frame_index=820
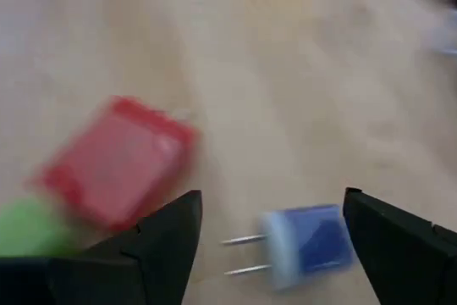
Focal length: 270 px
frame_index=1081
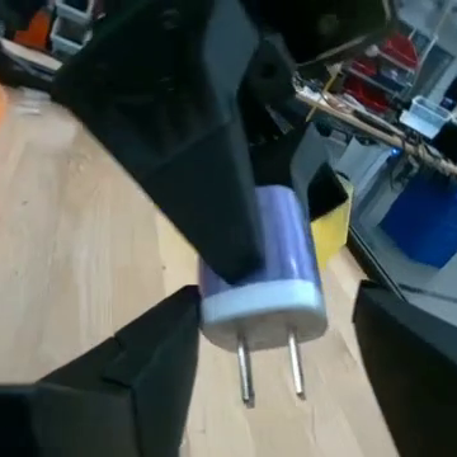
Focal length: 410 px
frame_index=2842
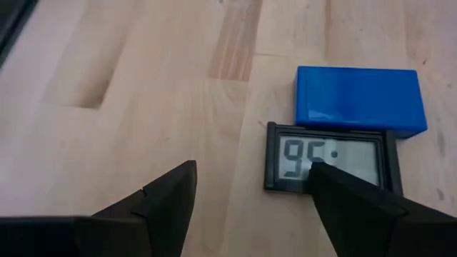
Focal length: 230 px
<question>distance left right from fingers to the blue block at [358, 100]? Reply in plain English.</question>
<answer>6 cm to the right to line up with the blue block at [358, 100].</answer>
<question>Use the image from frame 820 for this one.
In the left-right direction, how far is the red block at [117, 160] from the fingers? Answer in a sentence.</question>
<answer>It's 7 cm to the left.</answer>
